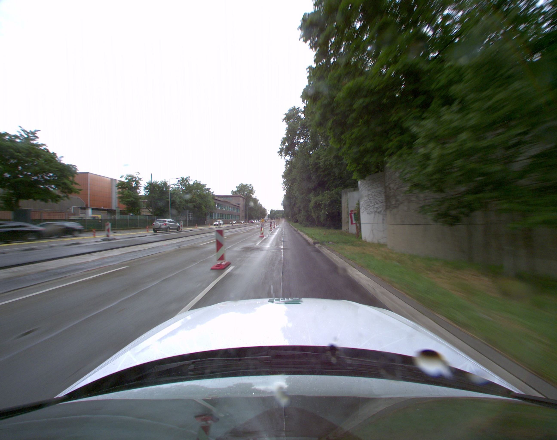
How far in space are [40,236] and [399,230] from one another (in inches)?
909

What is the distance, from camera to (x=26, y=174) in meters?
20.9

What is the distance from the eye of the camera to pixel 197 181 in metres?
67.9

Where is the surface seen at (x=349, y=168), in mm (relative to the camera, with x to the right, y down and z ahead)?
(3837, -2837, 11997)

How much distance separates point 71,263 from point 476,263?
1382 cm

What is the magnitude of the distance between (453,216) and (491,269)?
178cm

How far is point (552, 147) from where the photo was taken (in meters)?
4.42

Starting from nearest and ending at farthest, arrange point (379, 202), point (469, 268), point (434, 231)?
point (469, 268)
point (434, 231)
point (379, 202)

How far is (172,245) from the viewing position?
40.9ft

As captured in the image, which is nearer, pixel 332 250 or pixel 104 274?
pixel 104 274

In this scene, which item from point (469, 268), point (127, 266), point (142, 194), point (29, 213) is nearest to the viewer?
point (469, 268)

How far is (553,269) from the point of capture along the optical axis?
5.45 metres

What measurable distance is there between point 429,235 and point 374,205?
5.43 metres

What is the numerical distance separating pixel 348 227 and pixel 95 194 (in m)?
61.6

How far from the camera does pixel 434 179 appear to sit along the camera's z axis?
15.9 ft

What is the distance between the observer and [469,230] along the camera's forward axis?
22.7 feet

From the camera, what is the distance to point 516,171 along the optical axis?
171 inches

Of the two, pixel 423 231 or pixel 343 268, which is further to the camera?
pixel 423 231

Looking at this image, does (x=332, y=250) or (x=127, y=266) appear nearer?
(x=127, y=266)

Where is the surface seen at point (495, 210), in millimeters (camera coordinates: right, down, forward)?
(4237, -171, 4155)

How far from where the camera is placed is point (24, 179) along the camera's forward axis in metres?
20.4

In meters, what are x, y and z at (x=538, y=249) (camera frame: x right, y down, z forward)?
(6.99, 0.83, 5.70)

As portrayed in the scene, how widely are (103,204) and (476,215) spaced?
7068cm
